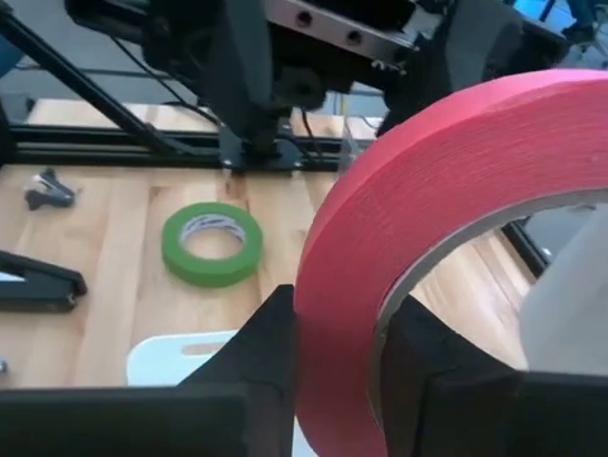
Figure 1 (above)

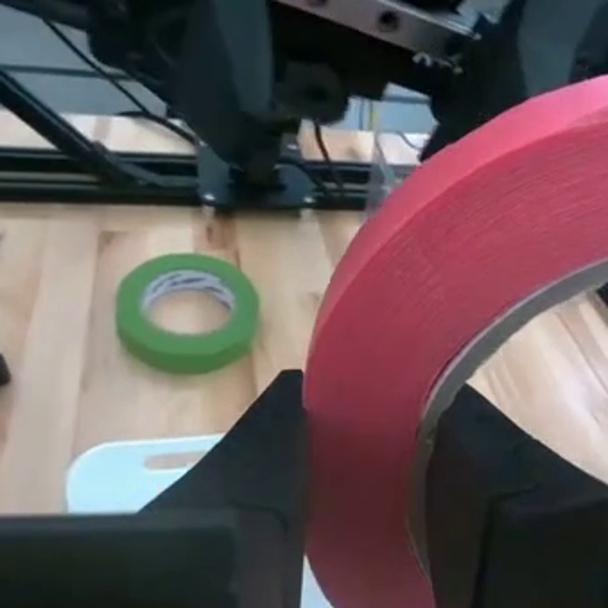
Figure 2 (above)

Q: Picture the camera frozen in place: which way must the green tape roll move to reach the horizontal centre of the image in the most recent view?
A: right
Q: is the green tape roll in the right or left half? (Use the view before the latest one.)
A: left
